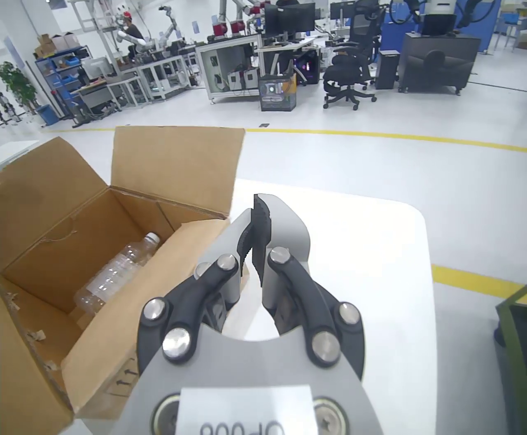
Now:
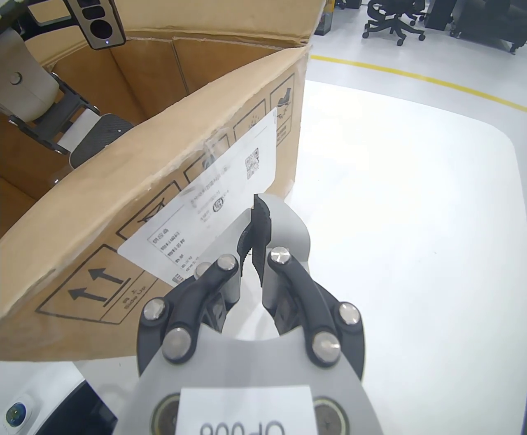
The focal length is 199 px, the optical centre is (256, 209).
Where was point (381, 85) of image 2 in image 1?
[345, 146]
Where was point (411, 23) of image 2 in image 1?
[363, 88]
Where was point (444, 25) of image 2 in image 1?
[392, 83]
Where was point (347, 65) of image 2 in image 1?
[313, 133]
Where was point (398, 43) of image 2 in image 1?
[354, 108]
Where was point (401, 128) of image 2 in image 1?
[332, 217]
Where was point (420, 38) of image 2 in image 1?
[372, 100]
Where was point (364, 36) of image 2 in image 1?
[325, 107]
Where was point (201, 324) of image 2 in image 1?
on the gripper
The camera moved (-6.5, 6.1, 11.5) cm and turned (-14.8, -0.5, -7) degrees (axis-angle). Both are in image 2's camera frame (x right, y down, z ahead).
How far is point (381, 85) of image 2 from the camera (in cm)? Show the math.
Same point in image 1: (345, 146)
Lens distortion: too large to triangulate
Depth by eye ≈ 149.6 cm
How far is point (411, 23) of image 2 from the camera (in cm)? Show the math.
Same point in image 1: (363, 88)
Lens distortion: too large to triangulate
Depth by eye ≈ 211.5 cm
